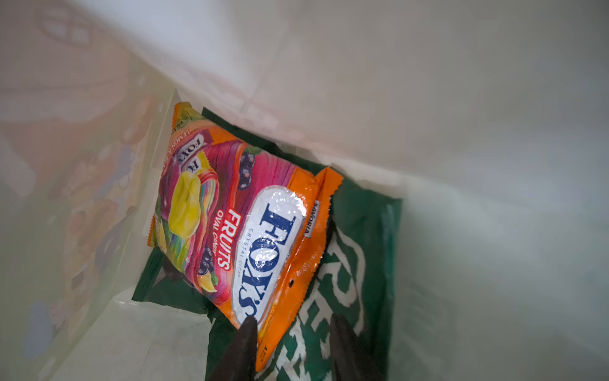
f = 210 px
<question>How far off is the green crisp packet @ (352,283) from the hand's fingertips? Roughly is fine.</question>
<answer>3 cm.</answer>
